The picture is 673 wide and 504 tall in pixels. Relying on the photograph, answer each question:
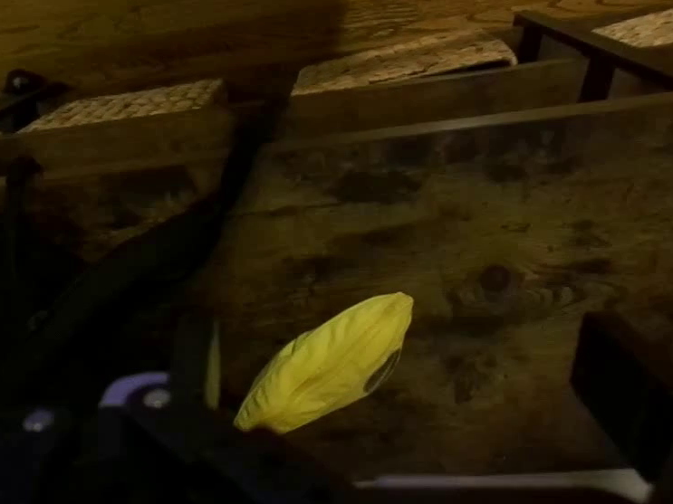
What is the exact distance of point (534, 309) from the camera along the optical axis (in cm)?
58.9

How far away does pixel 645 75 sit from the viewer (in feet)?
2.271

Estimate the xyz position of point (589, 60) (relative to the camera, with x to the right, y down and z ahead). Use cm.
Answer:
(29.9, -22.8, 83.8)

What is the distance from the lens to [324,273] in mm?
578

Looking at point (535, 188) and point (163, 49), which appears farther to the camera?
point (163, 49)

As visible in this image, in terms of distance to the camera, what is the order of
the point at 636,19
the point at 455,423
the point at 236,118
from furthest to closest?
the point at 636,19 → the point at 236,118 → the point at 455,423

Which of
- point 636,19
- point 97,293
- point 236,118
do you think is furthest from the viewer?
point 636,19

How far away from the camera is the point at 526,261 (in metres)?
0.570

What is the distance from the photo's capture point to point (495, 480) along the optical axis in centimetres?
66.5

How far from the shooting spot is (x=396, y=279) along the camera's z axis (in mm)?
579

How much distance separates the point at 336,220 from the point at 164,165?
149mm

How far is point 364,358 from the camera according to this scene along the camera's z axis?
54.6cm

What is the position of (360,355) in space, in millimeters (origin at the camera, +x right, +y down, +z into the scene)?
(19, 85, 544)

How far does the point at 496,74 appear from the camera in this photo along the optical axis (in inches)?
33.31

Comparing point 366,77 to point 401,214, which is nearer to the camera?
point 401,214

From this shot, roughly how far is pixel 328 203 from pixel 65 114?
704 millimetres

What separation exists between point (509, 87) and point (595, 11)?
0.497 m

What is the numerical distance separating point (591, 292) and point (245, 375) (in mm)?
313

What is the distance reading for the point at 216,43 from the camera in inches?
49.06

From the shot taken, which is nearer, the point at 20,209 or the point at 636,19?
the point at 20,209

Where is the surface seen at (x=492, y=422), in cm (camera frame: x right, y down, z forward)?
(14.6, 16.2, 63.9)

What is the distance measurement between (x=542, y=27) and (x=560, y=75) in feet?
0.814

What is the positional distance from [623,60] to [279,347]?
47.8 cm
